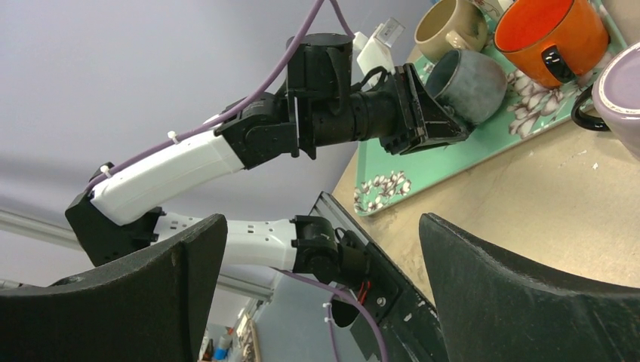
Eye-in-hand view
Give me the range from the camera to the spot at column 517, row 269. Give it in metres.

0.082 m

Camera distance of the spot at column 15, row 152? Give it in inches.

23.7 in

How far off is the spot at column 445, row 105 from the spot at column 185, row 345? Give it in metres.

0.417 m

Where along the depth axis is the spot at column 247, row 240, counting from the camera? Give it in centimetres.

45.5 cm

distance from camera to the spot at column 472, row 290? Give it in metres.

0.096 m

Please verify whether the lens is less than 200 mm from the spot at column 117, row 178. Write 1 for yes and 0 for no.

0

